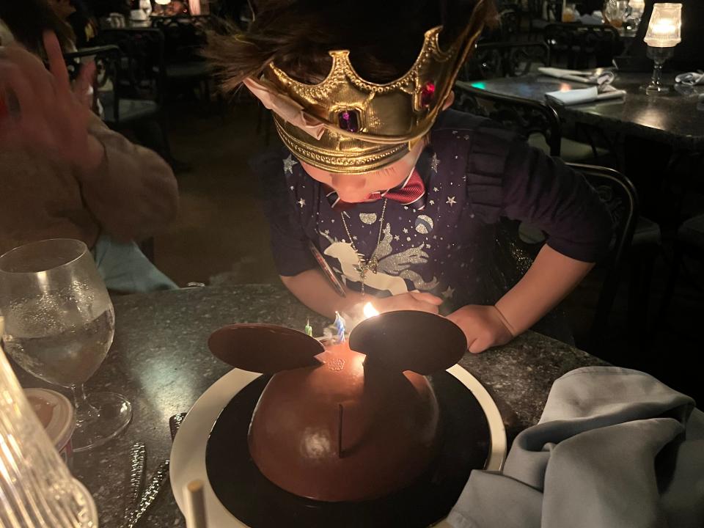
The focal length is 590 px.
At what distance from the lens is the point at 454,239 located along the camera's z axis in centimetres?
101

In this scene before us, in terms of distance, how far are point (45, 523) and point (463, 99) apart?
207cm

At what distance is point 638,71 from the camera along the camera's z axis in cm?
277

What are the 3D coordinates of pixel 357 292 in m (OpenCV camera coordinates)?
(0.01, 0.05, 1.08)

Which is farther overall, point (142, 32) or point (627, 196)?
point (142, 32)

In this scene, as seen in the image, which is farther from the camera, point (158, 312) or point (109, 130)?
point (109, 130)

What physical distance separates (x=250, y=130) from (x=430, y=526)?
4.59m

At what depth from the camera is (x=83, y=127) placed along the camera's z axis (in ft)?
2.94

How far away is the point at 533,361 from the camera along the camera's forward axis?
721 mm

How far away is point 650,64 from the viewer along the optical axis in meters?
2.76

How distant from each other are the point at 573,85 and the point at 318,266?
6.46ft

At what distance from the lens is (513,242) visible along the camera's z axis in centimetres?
114

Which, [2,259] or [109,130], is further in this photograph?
[109,130]

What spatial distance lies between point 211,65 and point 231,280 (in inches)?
73.5

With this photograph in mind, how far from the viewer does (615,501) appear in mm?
440

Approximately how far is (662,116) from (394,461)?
1979 mm

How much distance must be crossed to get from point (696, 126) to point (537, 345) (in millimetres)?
1557

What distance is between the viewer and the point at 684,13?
2.74 m

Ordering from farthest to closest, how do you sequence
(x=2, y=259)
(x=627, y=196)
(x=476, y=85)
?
(x=476, y=85) > (x=627, y=196) > (x=2, y=259)

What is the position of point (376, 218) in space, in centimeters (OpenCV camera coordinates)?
(4, -8, 102)

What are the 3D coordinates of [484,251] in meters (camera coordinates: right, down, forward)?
(0.24, -0.02, 1.07)

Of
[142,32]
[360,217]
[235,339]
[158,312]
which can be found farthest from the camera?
[142,32]

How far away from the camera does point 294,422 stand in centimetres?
51
